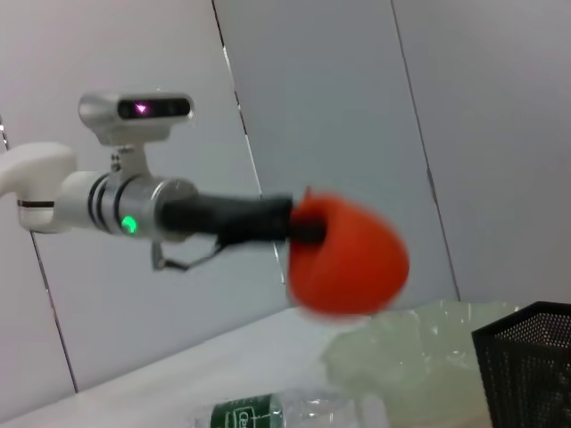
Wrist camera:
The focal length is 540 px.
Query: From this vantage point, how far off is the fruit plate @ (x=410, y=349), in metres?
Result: 0.616 metres
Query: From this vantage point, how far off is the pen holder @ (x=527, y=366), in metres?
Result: 0.334 metres
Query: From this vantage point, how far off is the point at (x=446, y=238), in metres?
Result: 0.723 metres
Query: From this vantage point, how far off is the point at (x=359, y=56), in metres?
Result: 0.762 metres
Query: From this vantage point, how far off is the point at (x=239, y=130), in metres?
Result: 1.021 metres
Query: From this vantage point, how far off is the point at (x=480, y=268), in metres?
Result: 0.692 metres
